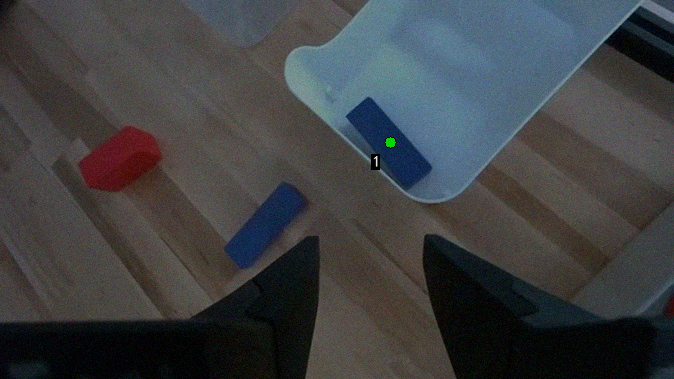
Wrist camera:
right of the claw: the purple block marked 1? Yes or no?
Yes
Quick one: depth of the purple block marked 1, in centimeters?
26.1 cm or so.
